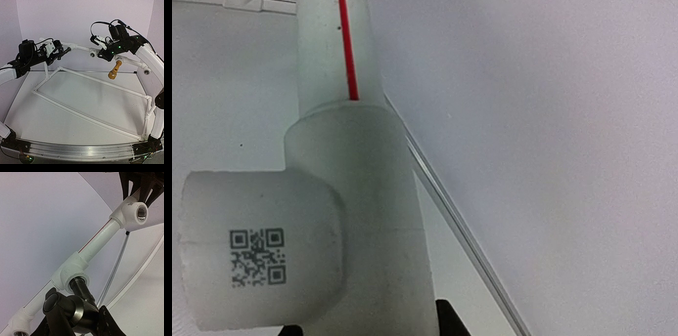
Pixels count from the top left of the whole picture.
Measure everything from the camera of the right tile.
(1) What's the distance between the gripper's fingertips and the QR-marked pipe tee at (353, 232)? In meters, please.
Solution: It measures 0.043 m.
